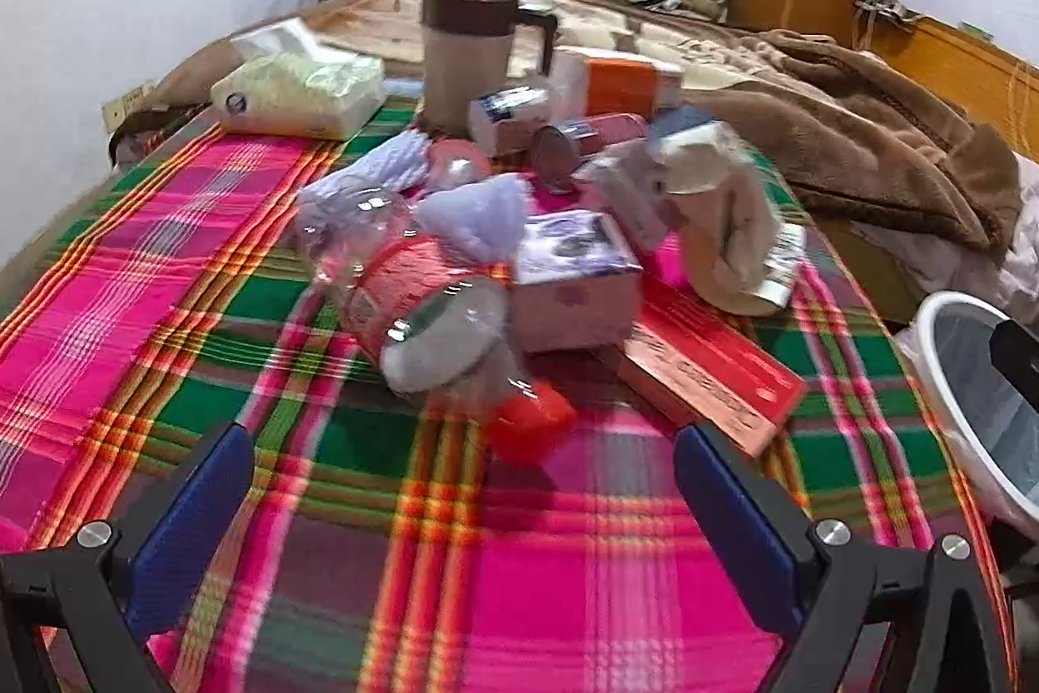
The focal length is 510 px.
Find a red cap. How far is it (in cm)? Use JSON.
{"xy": [534, 419], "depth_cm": 16.0}
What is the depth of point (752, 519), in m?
0.07
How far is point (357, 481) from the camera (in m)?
0.17
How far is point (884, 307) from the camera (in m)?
0.65
